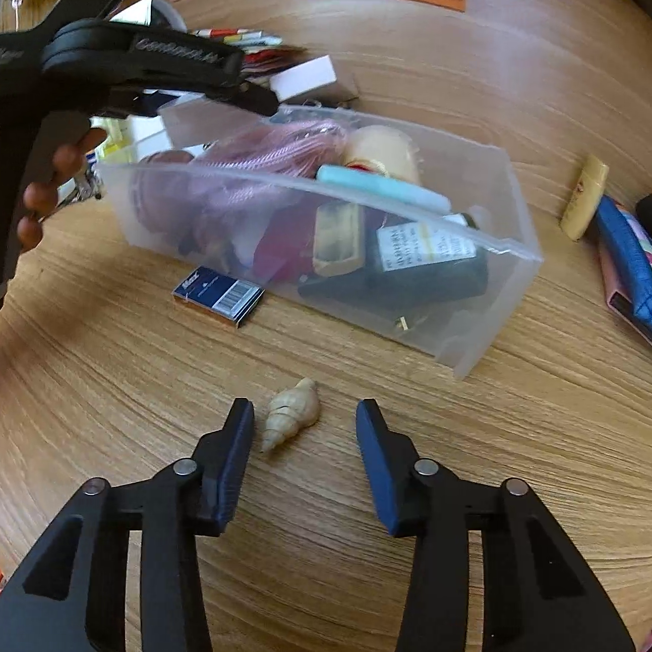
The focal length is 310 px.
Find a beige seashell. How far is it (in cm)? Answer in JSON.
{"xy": [295, 409], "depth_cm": 11.9}
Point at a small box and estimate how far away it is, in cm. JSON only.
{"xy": [227, 298], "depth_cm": 16.6}
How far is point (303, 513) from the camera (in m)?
0.10
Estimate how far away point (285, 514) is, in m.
0.10
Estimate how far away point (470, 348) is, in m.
0.13
